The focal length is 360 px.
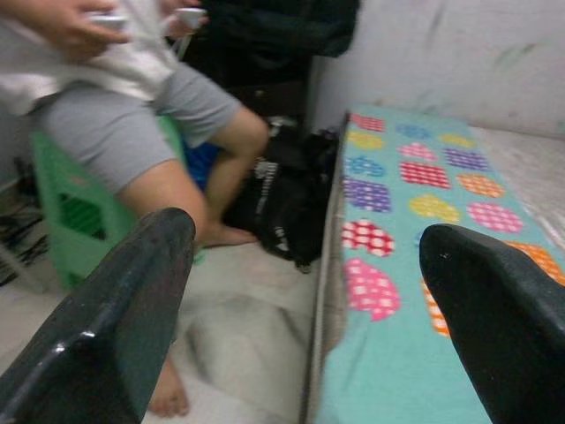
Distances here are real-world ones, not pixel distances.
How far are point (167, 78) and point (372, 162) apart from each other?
56.4cm

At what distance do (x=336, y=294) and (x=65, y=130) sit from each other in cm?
56.9

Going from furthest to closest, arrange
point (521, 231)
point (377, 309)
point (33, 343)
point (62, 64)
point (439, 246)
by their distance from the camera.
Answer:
point (521, 231) > point (62, 64) > point (377, 309) > point (439, 246) > point (33, 343)

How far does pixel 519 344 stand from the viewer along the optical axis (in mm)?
64

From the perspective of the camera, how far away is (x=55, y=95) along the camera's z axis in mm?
657

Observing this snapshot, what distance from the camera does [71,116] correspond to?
65.1 cm

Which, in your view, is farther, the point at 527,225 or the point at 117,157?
the point at 527,225

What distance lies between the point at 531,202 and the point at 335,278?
62.6 centimetres

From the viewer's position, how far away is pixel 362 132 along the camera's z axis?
3.847 feet

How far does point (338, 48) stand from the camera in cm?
107.6

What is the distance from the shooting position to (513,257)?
0.074 m

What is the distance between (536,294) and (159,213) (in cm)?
8.5

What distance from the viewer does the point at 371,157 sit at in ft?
3.341

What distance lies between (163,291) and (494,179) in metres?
1.110

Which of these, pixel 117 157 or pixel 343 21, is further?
pixel 343 21

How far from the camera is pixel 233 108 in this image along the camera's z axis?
911 millimetres

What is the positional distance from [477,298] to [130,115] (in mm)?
728

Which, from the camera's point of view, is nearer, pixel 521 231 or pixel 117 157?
pixel 117 157

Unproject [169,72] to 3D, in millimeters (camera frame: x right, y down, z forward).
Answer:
(-264, -319, 806)

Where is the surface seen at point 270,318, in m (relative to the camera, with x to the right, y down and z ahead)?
(-0.044, 0.299, 1.030)

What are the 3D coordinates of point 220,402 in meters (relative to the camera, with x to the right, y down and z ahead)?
(-0.153, 0.439, 0.836)

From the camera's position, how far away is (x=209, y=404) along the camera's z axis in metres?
0.832

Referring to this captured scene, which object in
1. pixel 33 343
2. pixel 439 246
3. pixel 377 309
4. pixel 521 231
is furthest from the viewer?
pixel 521 231
